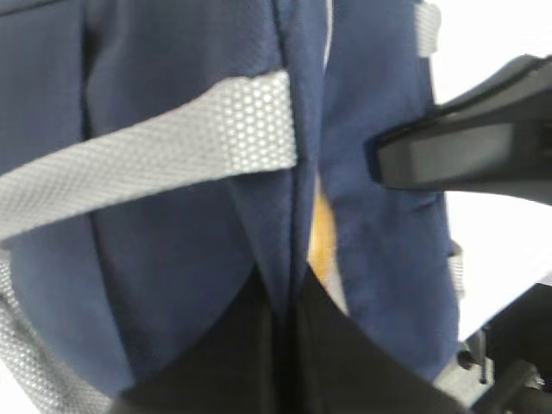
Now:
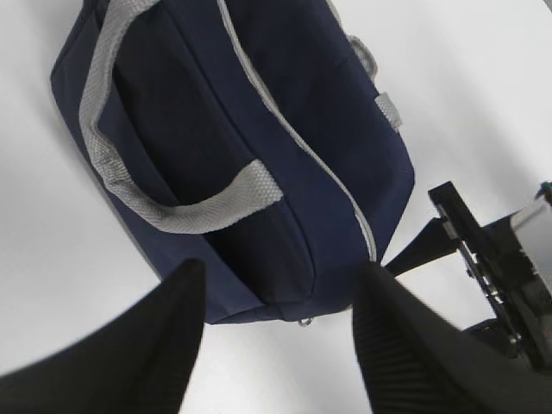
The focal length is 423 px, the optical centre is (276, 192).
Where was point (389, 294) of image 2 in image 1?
on the gripper
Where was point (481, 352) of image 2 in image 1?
on the gripper
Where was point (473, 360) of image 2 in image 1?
on the gripper
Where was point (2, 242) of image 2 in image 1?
out of view
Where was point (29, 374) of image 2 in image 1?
on the gripper
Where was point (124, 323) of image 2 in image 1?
on the gripper
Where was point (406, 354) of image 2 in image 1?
on the gripper
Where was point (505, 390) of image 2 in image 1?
on the gripper
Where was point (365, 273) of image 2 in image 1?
on the gripper
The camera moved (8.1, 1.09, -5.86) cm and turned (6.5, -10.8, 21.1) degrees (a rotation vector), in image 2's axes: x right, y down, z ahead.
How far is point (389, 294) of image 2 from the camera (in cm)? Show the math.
In image 1: it moves with the camera, so can't triangulate
Depth: about 9.7 cm
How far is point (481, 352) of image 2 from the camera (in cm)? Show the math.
In image 1: it moves with the camera, so can't triangulate
Depth: about 7.6 cm
